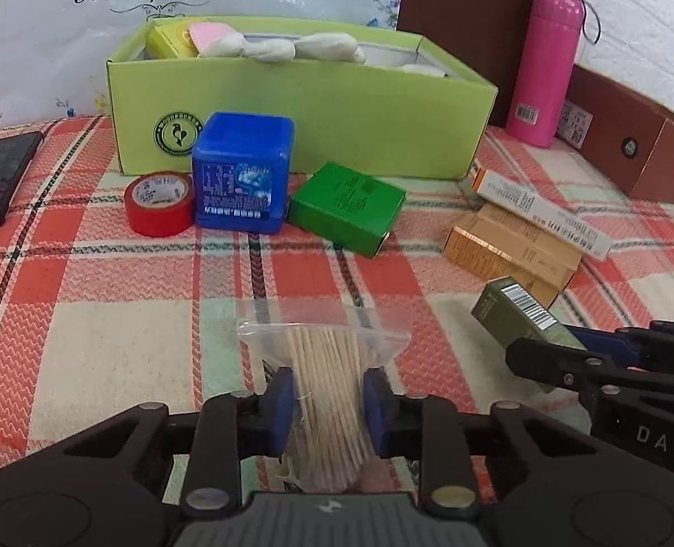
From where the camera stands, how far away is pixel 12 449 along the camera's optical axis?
125 millimetres

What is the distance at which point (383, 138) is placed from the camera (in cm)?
29.6

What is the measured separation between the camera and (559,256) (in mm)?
257

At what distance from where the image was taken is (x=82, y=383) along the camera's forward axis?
6.21 inches

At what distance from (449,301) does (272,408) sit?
15.5 centimetres

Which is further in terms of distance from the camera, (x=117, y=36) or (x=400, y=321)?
(x=117, y=36)

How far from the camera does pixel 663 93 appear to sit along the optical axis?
526mm

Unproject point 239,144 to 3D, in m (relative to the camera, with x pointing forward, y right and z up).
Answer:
(0.216, -0.053, 0.071)

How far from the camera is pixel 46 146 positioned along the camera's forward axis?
0.29m

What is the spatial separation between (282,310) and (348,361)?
65mm

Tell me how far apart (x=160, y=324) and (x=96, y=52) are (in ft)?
1.05

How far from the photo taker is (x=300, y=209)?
0.821 feet

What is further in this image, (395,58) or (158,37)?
(395,58)

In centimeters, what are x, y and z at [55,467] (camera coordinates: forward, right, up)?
(5.8, -5.2, -3.6)

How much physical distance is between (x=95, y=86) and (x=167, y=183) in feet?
0.74

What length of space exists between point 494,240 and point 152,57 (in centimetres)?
30.5

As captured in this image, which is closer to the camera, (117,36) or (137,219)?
(137,219)

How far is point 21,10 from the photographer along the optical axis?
0.26 metres

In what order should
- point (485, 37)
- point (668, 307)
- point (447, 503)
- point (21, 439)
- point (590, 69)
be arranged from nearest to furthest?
point (447, 503) → point (21, 439) → point (668, 307) → point (485, 37) → point (590, 69)

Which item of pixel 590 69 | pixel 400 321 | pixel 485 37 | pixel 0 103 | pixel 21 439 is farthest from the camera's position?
pixel 590 69

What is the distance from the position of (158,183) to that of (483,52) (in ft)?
1.29

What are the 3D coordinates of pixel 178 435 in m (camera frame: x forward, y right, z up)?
(0.092, -0.039, -0.040)

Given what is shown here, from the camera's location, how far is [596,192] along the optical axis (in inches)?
15.31
